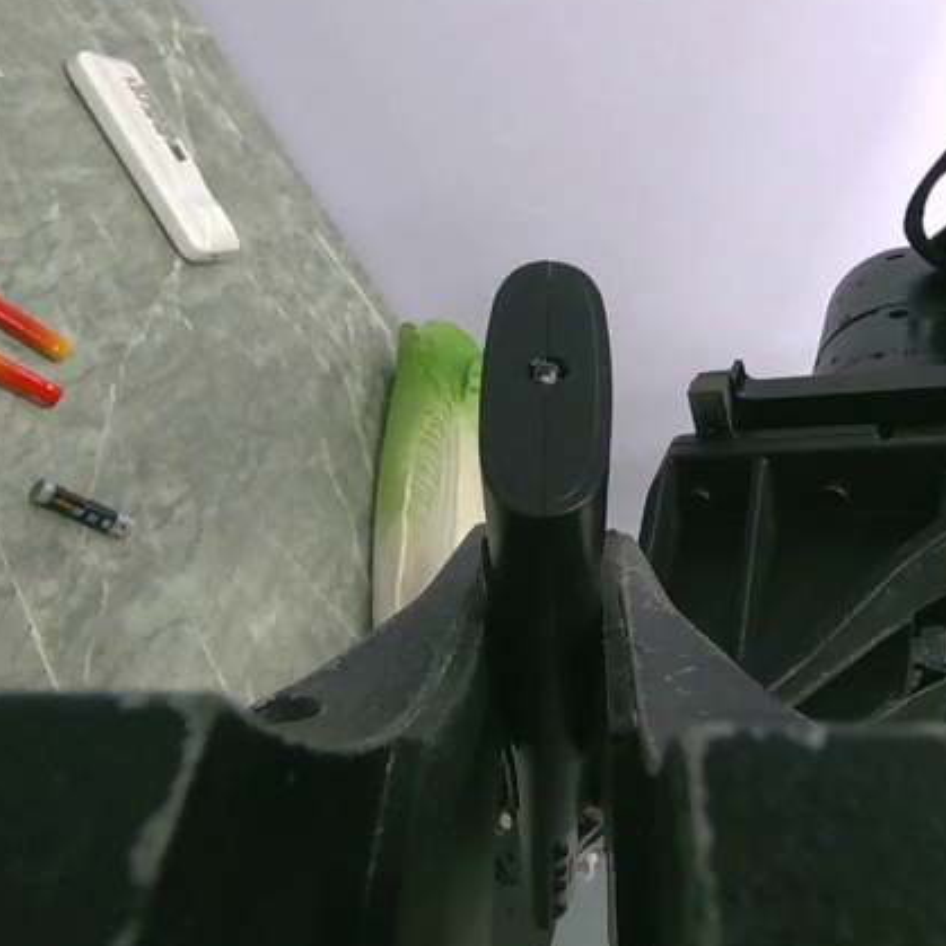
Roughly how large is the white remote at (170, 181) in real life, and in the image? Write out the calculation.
Physical size ≈ 13.4 cm
Opposite edges: (89, 52), (219, 258)
Size in the image = sqrt((219 - 89)^2 + (258 - 52)^2) = 244 px
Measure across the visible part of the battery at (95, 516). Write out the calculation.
Physical size ≈ 4.6 cm
Opposite edges: (31, 488), (132, 532)
Size in the image = sqrt((132 - 31)^2 + (532 - 488)^2) = 110 px
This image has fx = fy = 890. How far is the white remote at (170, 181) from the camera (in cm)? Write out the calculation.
Depth = focal length * physical size / size in the image = 890 * 13.4 / 244 = 48.9 cm
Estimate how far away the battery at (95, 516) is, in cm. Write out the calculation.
Depth = focal length * physical size / size in the image = 890 * 4.6 / 110 = 37.2 cm
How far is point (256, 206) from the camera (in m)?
0.63
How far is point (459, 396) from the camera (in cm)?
61.4
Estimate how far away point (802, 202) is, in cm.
72.6
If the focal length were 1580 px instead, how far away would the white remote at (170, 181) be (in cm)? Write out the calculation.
Depth = focal length * physical size / size in the image = 1580 * 13.4 / 244 = 86.8 cm
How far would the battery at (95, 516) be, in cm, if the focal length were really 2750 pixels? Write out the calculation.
Depth = focal length * physical size / size in the image = 2750 * 4.6 / 110 = 115.0 cm
